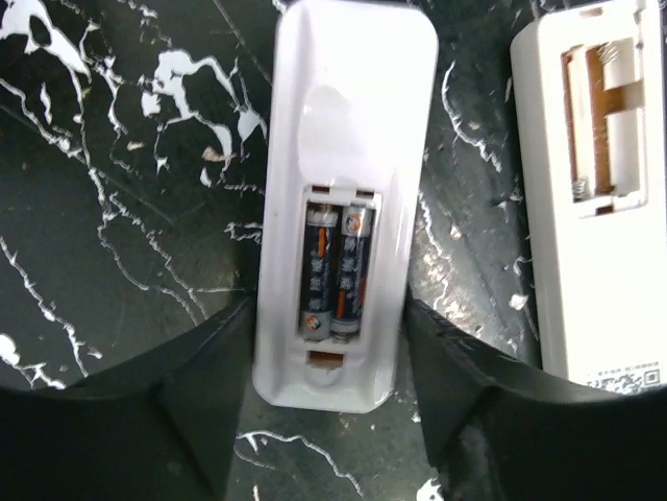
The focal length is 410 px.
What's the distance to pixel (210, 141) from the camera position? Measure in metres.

0.14m

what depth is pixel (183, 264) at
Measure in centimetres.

15cm

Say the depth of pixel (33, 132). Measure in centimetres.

14cm

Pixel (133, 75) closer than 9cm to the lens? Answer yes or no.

no

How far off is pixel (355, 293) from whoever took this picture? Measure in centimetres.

13cm

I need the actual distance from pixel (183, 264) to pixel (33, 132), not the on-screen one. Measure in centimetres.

7cm

